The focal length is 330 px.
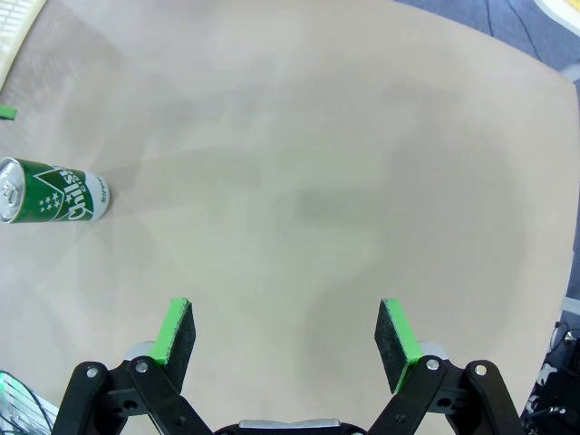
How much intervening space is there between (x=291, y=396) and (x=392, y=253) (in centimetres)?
17.7

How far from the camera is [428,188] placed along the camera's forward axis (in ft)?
0.997

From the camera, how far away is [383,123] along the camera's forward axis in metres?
0.306

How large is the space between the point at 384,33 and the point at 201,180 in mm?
253

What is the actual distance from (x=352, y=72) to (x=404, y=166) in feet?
0.362

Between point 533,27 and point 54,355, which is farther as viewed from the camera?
point 533,27

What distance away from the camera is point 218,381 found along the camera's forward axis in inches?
12.06

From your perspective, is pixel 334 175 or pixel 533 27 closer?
pixel 334 175

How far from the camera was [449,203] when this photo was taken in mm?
303

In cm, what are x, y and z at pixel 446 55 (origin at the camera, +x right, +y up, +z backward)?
(17.4, 18.9, -30.5)

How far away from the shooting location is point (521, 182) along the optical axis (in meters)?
0.300

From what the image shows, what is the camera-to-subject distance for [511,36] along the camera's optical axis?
1163mm

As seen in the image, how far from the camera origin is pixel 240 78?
312mm

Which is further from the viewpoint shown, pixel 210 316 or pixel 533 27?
pixel 533 27

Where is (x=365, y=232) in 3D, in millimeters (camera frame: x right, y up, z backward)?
(70, -7, -305)

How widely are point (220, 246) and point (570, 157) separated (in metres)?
0.433

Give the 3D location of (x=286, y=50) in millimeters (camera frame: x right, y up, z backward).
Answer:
(-5, 183, -311)

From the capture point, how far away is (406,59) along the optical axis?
0.307 metres

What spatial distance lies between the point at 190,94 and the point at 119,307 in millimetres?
239

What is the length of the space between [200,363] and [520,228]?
372 mm

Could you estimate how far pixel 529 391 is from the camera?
0.963ft
